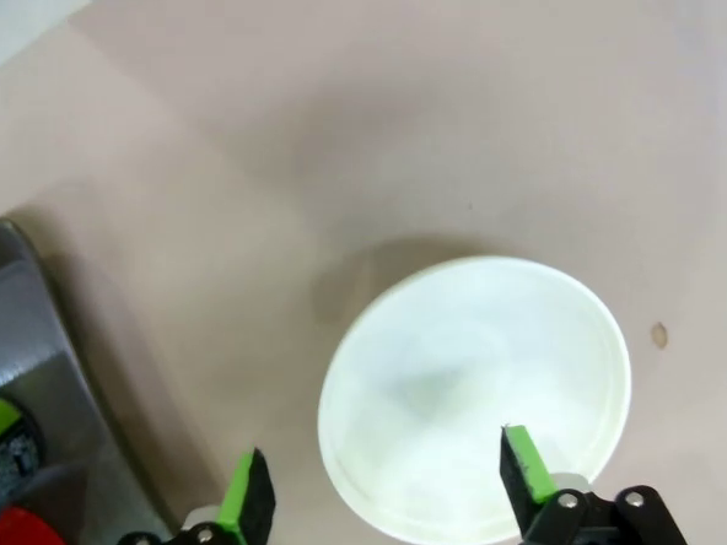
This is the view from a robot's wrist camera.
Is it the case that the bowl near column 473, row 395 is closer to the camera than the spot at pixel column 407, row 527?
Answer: no
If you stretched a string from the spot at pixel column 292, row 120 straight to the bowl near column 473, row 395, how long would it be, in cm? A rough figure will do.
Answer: 14 cm
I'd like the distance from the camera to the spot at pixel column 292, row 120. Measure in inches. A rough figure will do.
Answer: 6 in
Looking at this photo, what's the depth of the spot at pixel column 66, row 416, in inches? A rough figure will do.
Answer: 7 in
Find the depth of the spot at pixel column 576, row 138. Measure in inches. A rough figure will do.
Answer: 7 in
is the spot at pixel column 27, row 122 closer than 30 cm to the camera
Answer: yes
